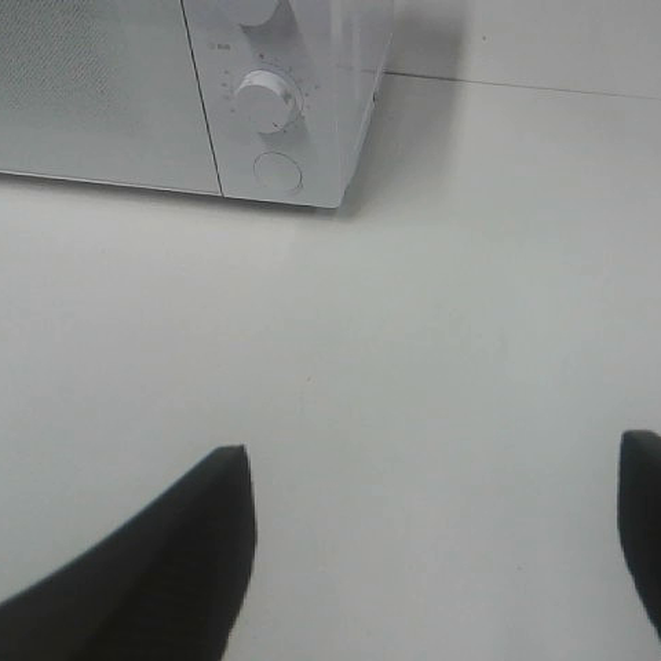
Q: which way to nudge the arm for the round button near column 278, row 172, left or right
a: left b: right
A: a
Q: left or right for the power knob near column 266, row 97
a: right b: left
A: b
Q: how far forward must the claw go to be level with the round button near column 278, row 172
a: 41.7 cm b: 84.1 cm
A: a
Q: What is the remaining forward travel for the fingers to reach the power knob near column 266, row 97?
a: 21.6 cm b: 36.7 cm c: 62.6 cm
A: b
